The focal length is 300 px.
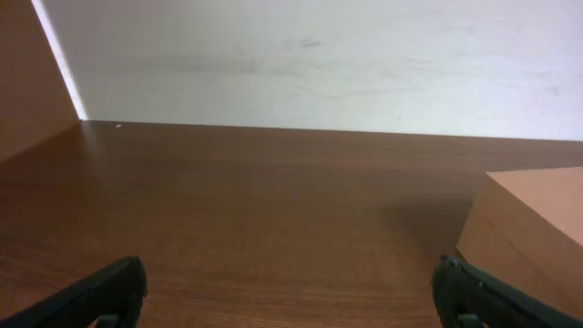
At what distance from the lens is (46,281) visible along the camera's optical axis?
295mm

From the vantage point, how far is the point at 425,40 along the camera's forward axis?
1.703 feet

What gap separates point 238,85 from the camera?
1.972 ft

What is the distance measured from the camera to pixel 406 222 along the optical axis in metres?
0.369

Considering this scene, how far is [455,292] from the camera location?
8.3cm

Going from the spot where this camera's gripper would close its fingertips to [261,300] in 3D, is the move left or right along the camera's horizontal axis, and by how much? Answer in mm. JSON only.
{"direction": "left", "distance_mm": 28}

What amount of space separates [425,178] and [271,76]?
0.340 m

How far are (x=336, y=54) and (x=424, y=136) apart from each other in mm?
241

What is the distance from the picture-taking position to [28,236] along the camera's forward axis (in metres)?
0.352

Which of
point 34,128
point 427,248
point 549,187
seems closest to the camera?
point 549,187

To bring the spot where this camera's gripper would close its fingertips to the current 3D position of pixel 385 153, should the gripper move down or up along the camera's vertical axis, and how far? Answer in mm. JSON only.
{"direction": "up", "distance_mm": 54}

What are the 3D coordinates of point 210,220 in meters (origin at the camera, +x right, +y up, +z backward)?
(-0.104, -0.070, -0.376)

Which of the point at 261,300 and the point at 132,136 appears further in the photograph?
the point at 132,136

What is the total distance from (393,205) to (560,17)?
42.8cm

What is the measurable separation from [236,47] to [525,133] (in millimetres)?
593

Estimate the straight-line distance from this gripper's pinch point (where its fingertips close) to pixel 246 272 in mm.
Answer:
228

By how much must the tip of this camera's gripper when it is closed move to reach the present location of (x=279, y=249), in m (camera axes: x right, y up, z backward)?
(-0.014, -0.061, -0.238)

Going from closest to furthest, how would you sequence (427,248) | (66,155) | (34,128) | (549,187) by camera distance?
(549,187) < (427,248) < (66,155) < (34,128)

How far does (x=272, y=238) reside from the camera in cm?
34.8

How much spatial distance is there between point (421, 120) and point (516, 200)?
0.376m

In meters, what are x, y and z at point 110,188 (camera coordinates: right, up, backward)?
(-0.272, -0.035, -0.440)

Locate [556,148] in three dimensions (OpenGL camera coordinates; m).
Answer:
(0.489, 0.031, -0.543)

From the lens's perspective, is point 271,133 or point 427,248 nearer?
point 427,248

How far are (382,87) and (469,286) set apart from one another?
0.541m

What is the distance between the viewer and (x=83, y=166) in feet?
1.634

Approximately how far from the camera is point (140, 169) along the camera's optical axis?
487 millimetres

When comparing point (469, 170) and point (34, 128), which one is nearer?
point (469, 170)
